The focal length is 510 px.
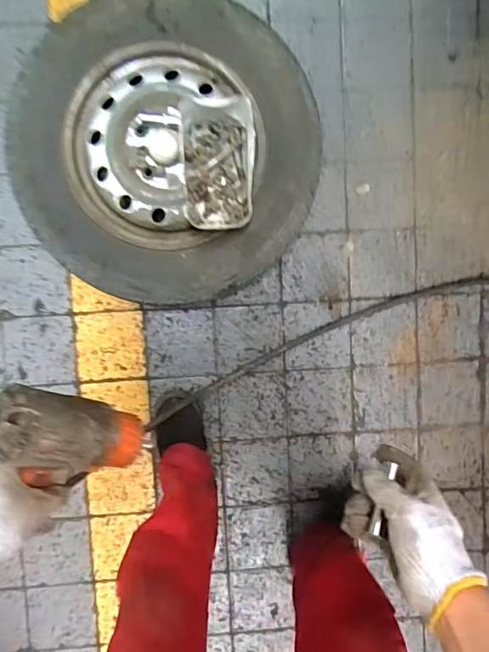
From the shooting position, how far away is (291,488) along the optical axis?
1.18 meters

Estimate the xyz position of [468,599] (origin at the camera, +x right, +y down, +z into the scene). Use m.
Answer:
(0.189, 0.232, 0.432)

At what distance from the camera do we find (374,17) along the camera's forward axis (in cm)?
111.0

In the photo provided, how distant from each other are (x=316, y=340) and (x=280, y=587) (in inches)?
23.23

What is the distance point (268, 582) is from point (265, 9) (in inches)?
50.96

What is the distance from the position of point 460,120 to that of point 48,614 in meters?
1.47

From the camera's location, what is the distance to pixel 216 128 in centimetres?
93.0

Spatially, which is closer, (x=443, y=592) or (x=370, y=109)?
(x=443, y=592)

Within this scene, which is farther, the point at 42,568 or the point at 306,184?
the point at 42,568

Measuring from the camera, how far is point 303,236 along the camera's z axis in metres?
1.15

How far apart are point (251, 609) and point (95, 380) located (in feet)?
2.14

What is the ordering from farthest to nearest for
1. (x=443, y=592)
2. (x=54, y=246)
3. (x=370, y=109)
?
(x=370, y=109) > (x=54, y=246) > (x=443, y=592)

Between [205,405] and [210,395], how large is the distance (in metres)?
0.03

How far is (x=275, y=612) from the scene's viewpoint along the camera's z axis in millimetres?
1208

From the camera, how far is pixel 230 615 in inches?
47.48

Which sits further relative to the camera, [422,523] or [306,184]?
[306,184]

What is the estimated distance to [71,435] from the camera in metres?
0.51

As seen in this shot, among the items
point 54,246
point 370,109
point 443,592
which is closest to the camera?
point 443,592

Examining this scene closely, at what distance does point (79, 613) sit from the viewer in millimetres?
1191

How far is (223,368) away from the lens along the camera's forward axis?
115.6 cm

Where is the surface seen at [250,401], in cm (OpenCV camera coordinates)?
(1.3, 17.3, 116.5)

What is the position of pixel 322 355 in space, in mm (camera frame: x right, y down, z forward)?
(177, 67, 1167)

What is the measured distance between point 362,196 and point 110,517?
928mm
